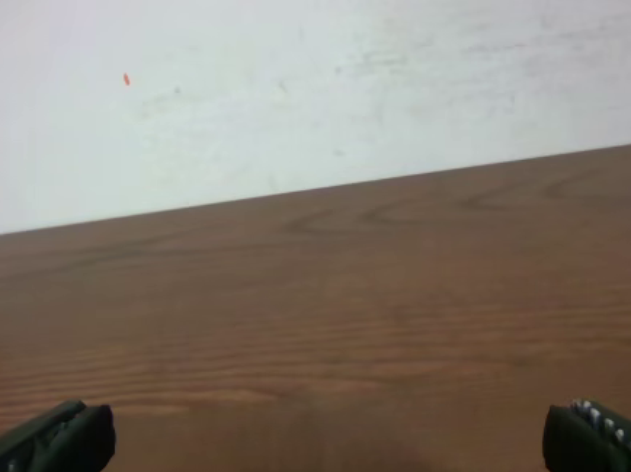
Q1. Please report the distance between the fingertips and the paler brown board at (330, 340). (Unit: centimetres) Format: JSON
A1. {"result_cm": 27.3}

